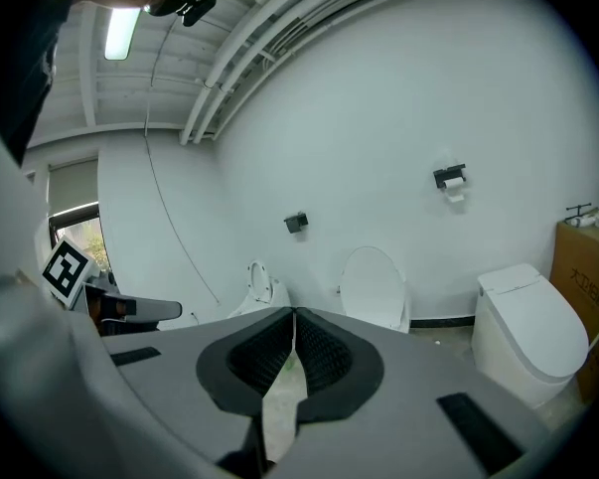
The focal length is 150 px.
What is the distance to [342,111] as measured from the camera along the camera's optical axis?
842 millimetres

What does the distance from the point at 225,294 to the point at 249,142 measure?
6.262 feet

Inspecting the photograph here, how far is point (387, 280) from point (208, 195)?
2190mm

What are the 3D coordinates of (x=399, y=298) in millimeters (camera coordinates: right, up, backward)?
(512, -303, -665)

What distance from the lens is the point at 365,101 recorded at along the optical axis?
2.407ft

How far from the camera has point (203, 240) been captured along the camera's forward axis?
5.594 feet

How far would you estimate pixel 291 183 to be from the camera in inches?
50.51

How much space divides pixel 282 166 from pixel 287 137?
0.26 meters

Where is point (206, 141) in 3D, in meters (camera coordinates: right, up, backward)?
(-1.433, 1.510, -1.820)

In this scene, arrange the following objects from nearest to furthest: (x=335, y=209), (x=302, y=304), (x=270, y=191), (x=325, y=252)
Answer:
(x=335, y=209)
(x=325, y=252)
(x=270, y=191)
(x=302, y=304)

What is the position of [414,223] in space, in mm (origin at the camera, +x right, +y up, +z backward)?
(725, 98, -815)

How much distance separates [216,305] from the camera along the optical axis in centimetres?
168.0

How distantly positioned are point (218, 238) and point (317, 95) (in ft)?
6.28

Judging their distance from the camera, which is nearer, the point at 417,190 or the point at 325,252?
the point at 417,190

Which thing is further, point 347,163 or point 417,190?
point 347,163

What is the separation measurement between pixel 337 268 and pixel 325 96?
1381mm

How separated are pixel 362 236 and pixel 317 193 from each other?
1.569 ft

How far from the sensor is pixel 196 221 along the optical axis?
1.66m

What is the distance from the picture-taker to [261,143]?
4.431 ft

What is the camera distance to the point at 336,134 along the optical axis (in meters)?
0.93

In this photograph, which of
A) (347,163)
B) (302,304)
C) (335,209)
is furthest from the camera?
(302,304)

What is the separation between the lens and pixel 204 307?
157.2 centimetres
